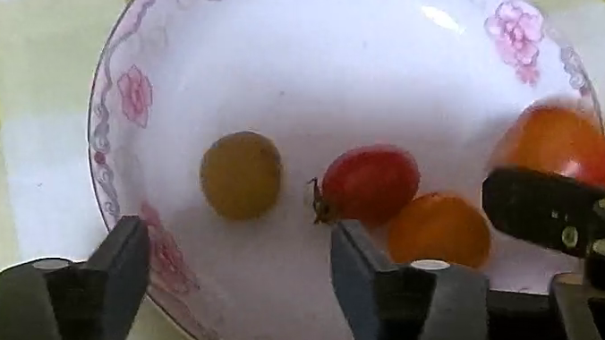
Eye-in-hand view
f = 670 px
> If a cover slid in from the right edge of the image, would the small red tomato at [370, 185] be hidden after or before the small brownish-green fruit at [240, 174]?
Before
> To move the view from the small brownish-green fruit at [240, 174] over to the orange tomato at [437, 233], should the frame pan left or right?
Right
> With the gripper at the image centre, which of its sides is more likely to bump the flowered bowl at [435, 22], left or right?
Right
